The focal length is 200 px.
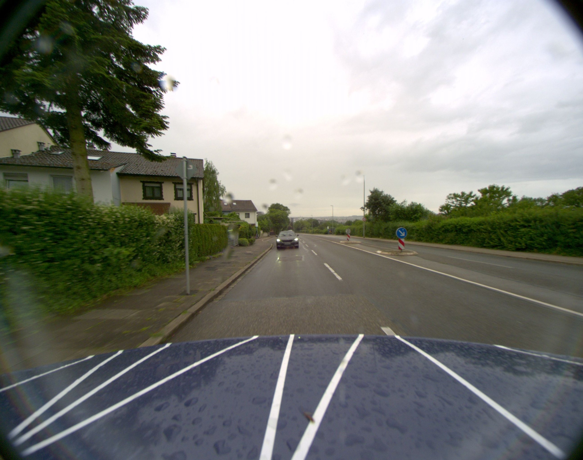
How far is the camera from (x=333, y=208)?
7148 centimetres

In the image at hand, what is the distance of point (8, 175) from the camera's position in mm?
12885

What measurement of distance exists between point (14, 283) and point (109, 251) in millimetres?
1699

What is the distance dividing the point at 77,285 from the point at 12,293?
37.3 inches

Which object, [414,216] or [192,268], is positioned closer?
[192,268]

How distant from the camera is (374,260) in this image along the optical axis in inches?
395

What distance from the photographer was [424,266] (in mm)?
8445

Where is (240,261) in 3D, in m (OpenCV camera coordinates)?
(-2.70, 1.49, 10.62)

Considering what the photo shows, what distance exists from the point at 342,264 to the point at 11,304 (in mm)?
9046

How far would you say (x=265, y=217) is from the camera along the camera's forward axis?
54.6 meters

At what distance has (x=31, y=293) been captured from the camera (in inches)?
129

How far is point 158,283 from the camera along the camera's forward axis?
240 inches

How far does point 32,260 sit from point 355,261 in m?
9.84

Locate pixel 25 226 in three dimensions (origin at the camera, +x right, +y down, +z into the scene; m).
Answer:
(-4.27, -0.08, 3.28)

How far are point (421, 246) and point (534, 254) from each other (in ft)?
22.6

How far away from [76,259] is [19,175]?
16.6 meters

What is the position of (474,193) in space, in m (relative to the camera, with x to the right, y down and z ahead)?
(20.22, -4.27, 22.83)

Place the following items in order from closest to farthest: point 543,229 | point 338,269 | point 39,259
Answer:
point 39,259, point 338,269, point 543,229

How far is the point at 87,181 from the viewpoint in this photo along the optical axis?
9.50 m

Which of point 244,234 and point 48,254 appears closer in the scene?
point 48,254

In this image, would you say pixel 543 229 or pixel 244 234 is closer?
pixel 543 229

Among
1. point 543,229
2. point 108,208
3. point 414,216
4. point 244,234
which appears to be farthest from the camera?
point 414,216

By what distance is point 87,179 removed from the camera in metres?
9.48
